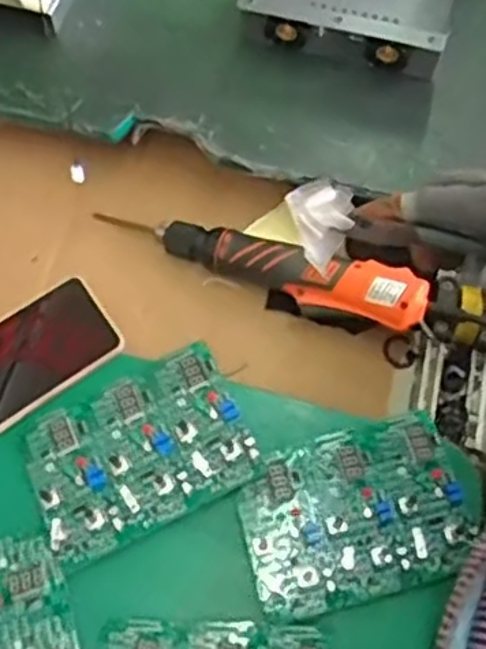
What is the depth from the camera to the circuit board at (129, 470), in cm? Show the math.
Edges: (37, 504), (236, 404)
Physical size across the view: about 15.3 cm
Apparent size = sqrt((236 - 37)^2 + (504 - 404)^2) = 223 px
Focal length: about 800 px
Distance from the camera = focal length * physical size / apparent size = 800 * 15.3 / 223 = 54.9 cm
